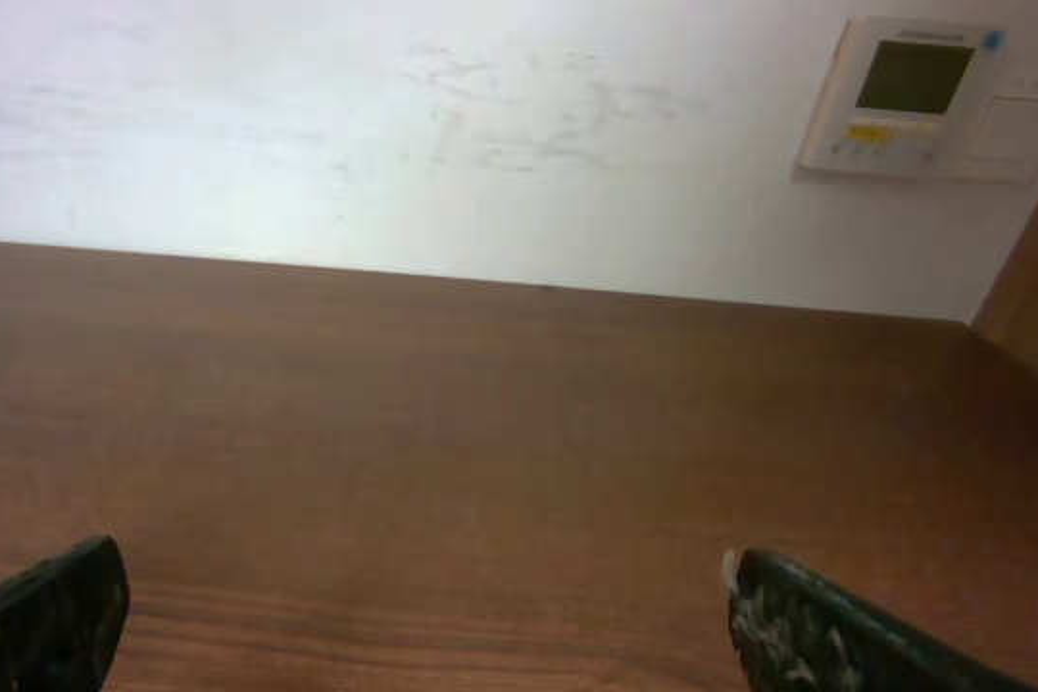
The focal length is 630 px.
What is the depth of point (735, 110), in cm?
55.4
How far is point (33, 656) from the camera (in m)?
0.074
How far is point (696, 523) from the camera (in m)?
0.354
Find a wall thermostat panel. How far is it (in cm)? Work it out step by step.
Location: (921, 97)
Endpoints: (823, 90), (984, 105)
Size in pixels = √((984 - 823)² + (105 - 90)²) = 162 px
Physical size ≈ 14.5 cm
Distance from the camera = focal length · physical size / size in pixels = 630 · 14.5 / 162 = 56.4 cm
